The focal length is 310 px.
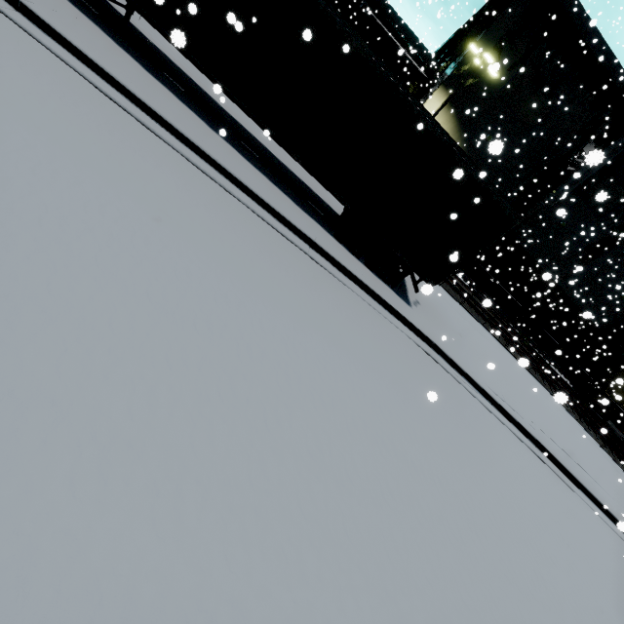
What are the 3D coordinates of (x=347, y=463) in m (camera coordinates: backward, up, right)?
(-4.00, -1.94, 0.46)

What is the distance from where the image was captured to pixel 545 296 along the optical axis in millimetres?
29562

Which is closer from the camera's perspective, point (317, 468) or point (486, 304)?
point (317, 468)

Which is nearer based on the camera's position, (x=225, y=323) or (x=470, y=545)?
(x=225, y=323)

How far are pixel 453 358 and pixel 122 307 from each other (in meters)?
8.61

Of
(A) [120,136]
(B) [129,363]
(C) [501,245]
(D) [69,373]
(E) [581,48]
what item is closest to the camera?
(D) [69,373]

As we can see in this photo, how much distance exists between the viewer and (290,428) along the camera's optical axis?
3738 millimetres

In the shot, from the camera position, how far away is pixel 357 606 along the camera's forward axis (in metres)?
2.90

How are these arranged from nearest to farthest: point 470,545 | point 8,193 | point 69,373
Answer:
point 69,373, point 8,193, point 470,545

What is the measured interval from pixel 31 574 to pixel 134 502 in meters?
0.60

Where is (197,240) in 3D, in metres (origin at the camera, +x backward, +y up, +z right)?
(-4.98, 1.14, -1.83)

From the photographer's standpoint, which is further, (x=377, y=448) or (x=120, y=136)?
(x=120, y=136)

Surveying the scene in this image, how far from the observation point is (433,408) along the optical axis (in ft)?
22.2

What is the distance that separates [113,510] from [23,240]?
2.67 meters

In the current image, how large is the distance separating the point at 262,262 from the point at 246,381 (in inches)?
110

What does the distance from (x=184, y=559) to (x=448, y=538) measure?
3.77 m

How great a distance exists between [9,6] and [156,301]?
6886 millimetres

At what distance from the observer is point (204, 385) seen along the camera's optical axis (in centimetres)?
334

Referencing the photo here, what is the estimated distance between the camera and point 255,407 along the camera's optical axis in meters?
3.61

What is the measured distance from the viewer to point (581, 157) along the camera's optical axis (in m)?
24.0

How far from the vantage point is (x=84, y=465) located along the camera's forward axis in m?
2.26

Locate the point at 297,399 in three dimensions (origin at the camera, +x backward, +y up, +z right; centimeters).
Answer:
(-415, -116, -19)

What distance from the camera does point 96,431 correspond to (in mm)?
2443
